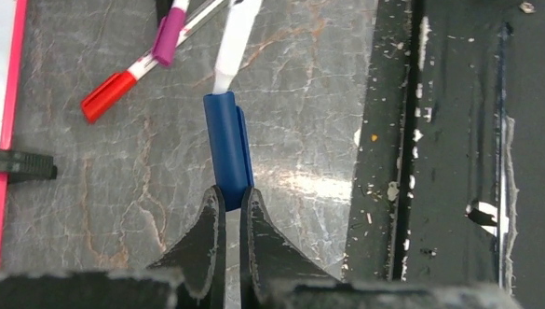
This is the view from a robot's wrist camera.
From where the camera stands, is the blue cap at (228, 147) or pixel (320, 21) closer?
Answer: blue cap at (228, 147)
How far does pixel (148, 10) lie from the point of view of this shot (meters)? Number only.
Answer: 0.283
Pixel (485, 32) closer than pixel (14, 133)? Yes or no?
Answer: no
